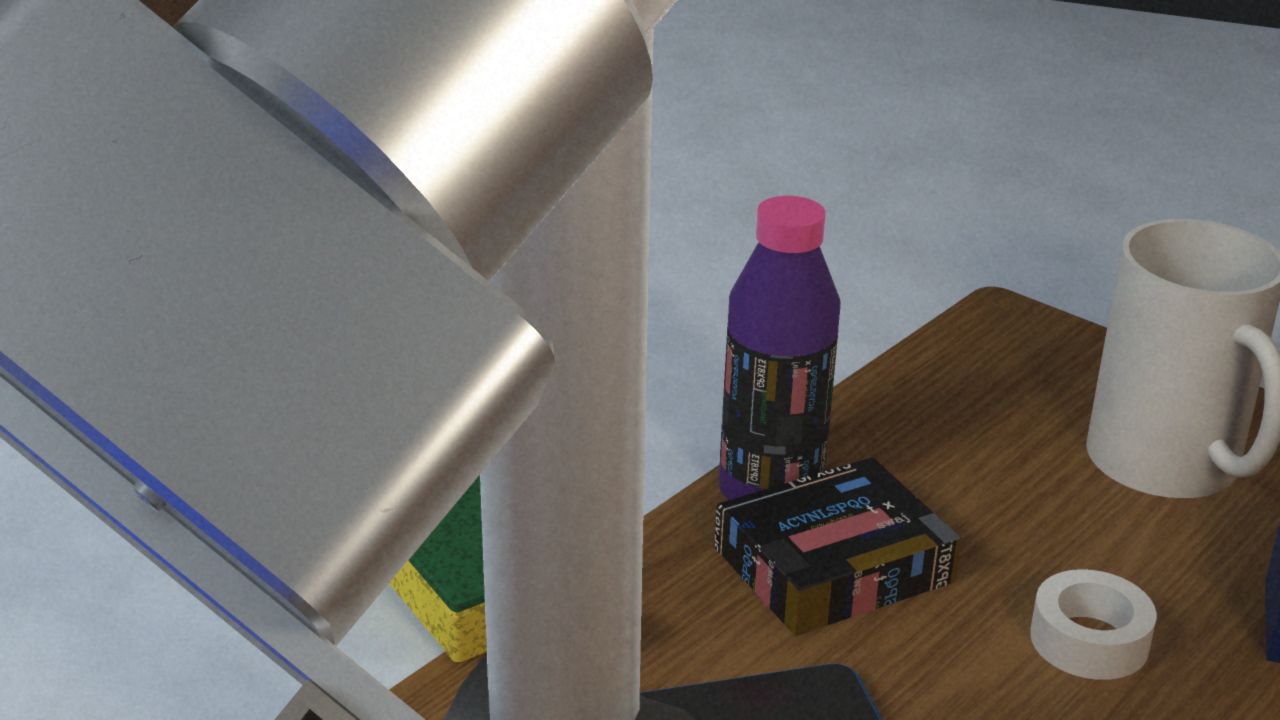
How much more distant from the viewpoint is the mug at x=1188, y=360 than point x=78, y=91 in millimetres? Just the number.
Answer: 597
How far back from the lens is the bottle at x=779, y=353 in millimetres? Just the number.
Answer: 827
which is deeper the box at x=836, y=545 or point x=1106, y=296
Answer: point x=1106, y=296
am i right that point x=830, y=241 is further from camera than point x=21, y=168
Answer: Yes
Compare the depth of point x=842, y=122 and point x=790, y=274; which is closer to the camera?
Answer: point x=790, y=274
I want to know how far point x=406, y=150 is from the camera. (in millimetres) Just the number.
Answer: 257
